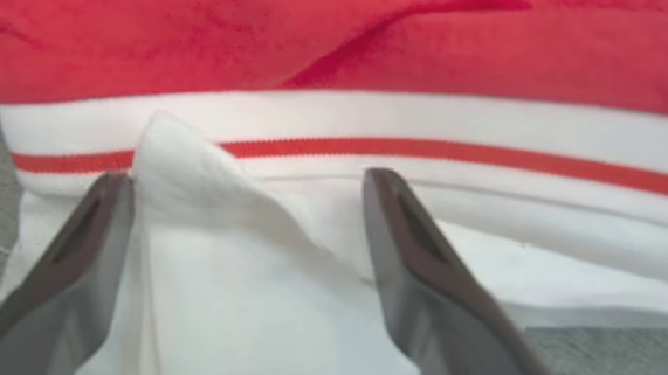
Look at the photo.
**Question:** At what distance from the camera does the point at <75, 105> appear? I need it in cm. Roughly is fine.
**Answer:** It's about 10 centimetres away.

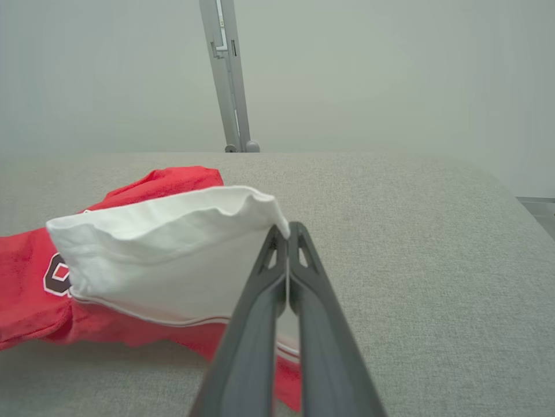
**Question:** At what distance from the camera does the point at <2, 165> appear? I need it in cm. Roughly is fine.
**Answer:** It's about 49 centimetres away.

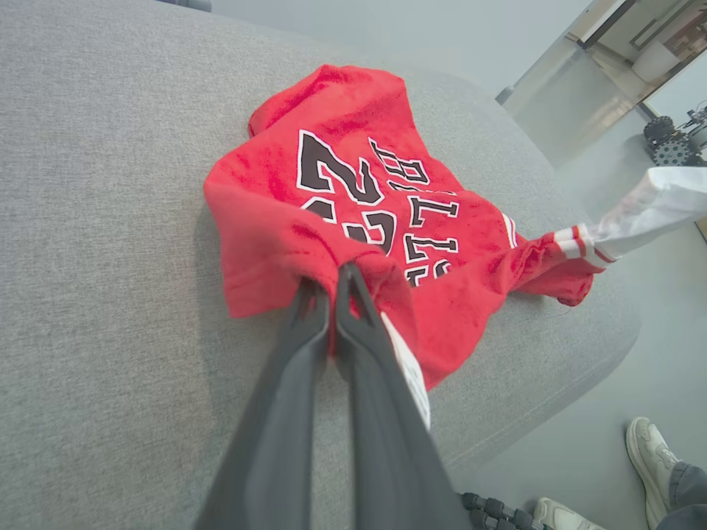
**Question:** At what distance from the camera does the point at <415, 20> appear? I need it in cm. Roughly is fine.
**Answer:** It's about 77 centimetres away.

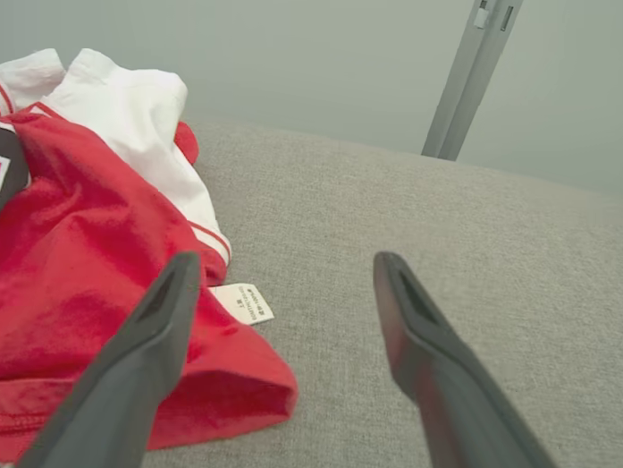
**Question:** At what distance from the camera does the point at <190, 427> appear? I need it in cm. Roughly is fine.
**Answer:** It's about 17 centimetres away.

